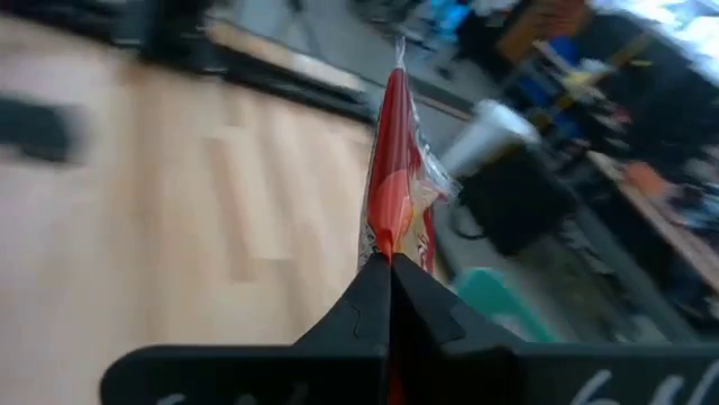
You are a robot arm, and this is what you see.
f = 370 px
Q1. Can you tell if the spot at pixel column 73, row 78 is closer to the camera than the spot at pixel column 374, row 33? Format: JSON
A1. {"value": true}

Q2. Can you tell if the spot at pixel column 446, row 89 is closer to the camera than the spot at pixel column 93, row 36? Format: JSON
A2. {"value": false}

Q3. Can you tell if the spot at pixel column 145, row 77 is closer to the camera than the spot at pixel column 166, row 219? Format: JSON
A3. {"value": false}

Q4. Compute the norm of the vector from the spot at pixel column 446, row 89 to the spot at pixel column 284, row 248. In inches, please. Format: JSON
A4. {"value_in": 165.9}

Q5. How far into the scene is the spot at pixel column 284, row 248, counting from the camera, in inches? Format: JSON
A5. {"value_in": 16.2}

